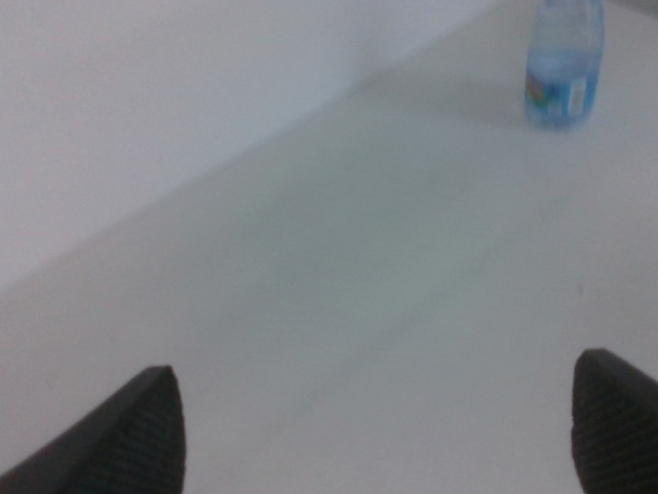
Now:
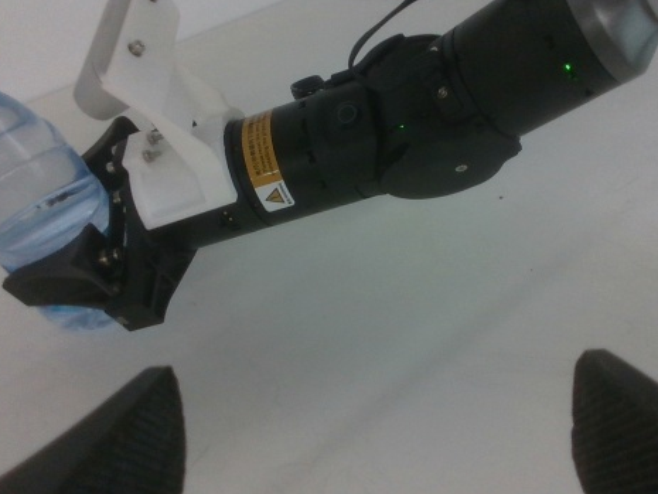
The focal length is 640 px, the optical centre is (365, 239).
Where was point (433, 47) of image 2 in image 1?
moved
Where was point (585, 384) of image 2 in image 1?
on the gripper
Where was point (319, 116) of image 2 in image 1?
moved
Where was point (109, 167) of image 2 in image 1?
moved
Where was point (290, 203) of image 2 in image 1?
moved
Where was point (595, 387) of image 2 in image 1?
on the gripper
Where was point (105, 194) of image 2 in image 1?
moved
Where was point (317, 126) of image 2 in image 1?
moved
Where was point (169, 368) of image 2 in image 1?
on the gripper
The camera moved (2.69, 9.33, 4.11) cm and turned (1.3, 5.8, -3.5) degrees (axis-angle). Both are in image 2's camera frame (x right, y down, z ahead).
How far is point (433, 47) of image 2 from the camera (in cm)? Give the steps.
Same point in image 1: it moved, so can't triangulate
Depth by eye ~ 28.3 cm
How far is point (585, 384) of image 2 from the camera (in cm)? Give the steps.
Same point in image 1: it moves with the camera, so can't triangulate
Depth by eye ~ 11.3 cm
